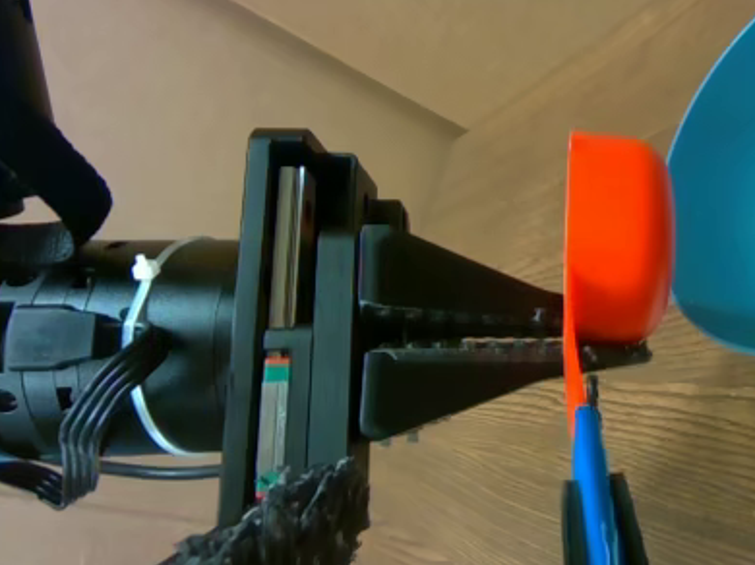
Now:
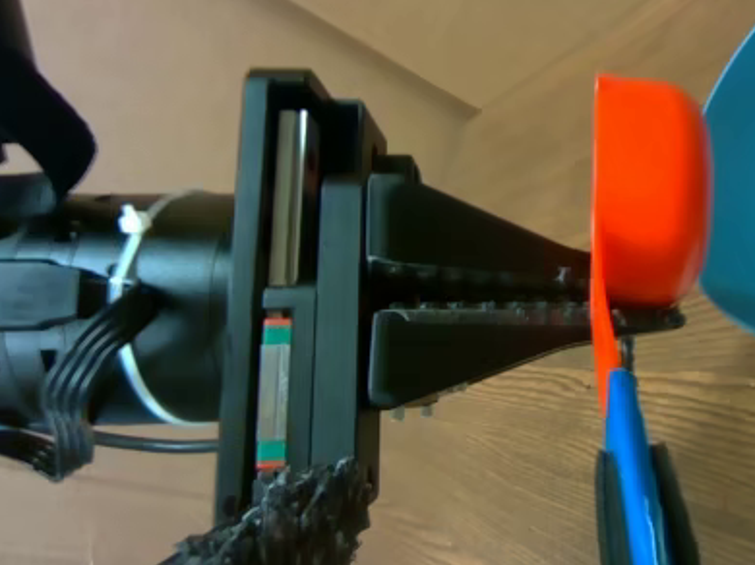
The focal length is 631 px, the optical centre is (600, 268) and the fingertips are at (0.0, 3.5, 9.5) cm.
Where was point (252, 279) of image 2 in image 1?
[254, 322]
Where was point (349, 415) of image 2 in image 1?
[341, 446]
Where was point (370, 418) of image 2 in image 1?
[361, 448]
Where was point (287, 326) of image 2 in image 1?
[286, 364]
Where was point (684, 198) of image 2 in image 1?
[648, 245]
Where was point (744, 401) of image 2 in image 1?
[725, 411]
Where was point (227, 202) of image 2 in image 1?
[230, 249]
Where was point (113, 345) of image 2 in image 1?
[127, 384]
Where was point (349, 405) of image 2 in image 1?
[341, 437]
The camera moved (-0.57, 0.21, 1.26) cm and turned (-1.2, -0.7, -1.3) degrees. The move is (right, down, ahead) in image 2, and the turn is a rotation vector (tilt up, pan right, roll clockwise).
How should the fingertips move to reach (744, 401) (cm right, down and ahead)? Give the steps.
Same point in image 1: (725, 411)
Lens distortion: small
With the camera's turn undone = (725, 411) rotated by (1.2, 0.7, 1.3) degrees = (729, 400)
Shift in x = 729 - 744 = -15 px
Pixels from centre = 729 - 600 = 129 px
Depth = (focal length × move right - pixels from centre × move ahead) / shift = (631 × (-0.57) - 129 × 1.26) / (-15) = (-359.67 - 162.54) / (-15) = -522.21 / (-15) = 34.8 cm
Right of the camera = (x - centre x) × depth / focal length = (744 - 600) × 34.8 / 631 = 7.9 cm
Down from the camera = (y - centre y) × depth / focal length = (401 - 268) × 34.8 / 631 = 7.3 cm
From the fingertips = (right, down, depth) - fingertips = (7.9, 7.3, 34.8) - (0.0, 3.5, 9.5) = (7.9, 3.8, 25.3) cm
Between the fingers? no
